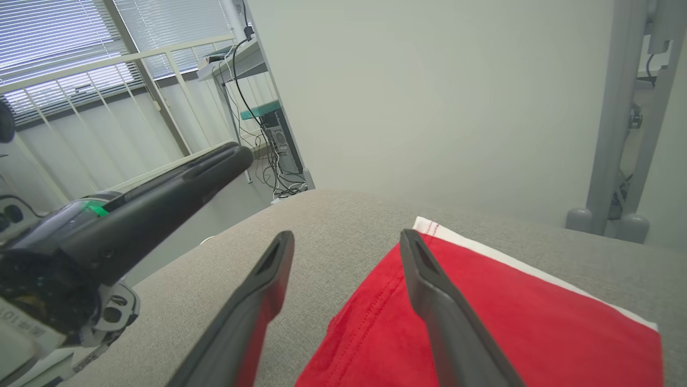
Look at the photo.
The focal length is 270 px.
The distance between the lens and point [166, 78] is 208 cm.
The camera sees point [187, 127] at a depth of 224 cm.
In camera coordinates, point [67, 40] has a depth of 167 cm.
